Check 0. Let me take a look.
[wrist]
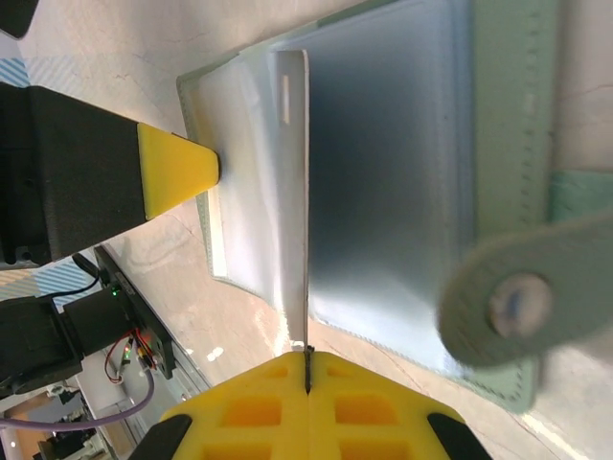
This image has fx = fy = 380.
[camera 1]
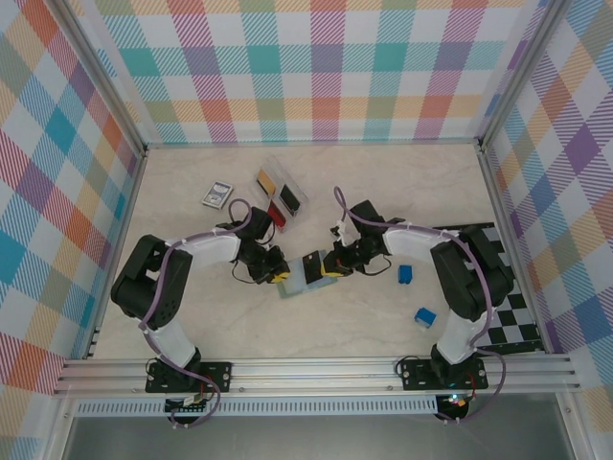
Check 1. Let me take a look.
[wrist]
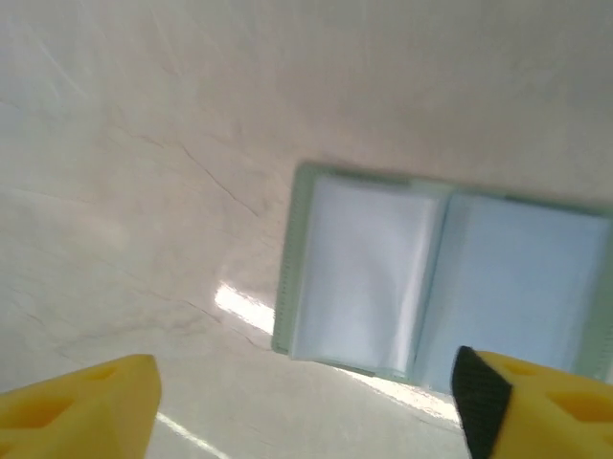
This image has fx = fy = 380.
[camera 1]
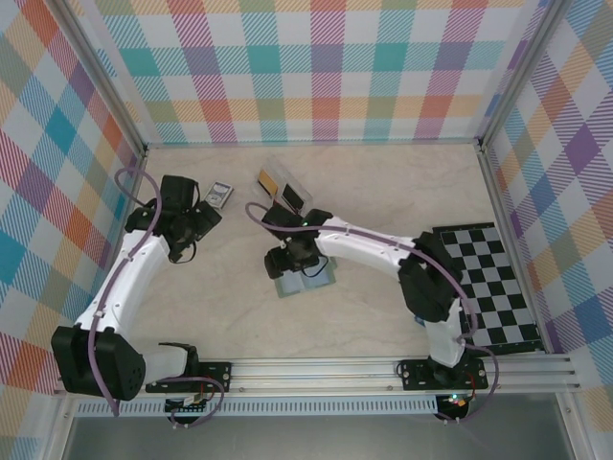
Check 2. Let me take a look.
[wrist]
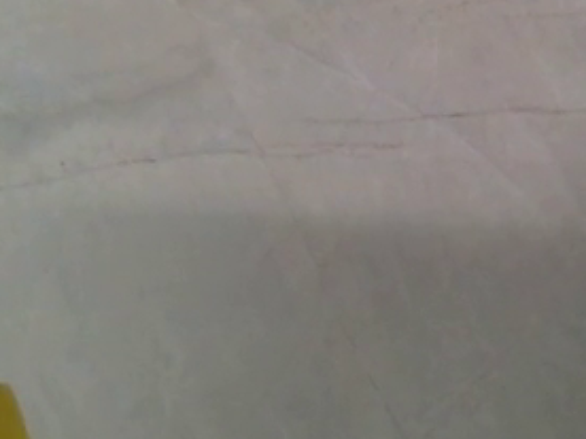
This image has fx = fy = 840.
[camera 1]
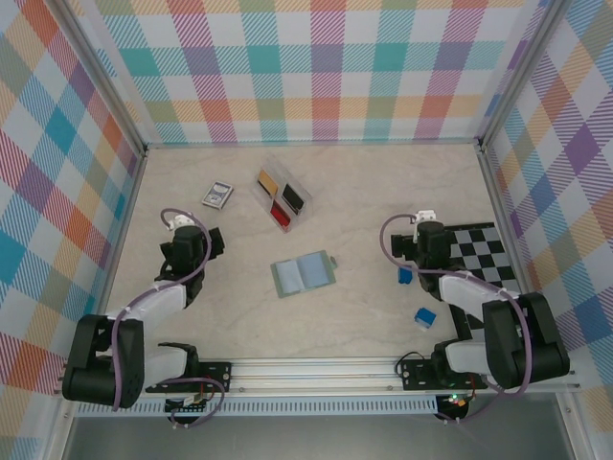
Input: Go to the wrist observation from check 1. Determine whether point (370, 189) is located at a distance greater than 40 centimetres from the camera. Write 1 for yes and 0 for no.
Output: 0
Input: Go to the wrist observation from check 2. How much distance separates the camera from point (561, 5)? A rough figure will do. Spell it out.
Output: twenty centimetres
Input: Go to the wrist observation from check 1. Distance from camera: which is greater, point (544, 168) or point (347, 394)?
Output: point (347, 394)
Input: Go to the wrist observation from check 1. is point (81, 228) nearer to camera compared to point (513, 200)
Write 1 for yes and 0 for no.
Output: 0
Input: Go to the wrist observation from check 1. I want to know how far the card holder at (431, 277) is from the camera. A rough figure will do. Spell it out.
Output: nineteen centimetres
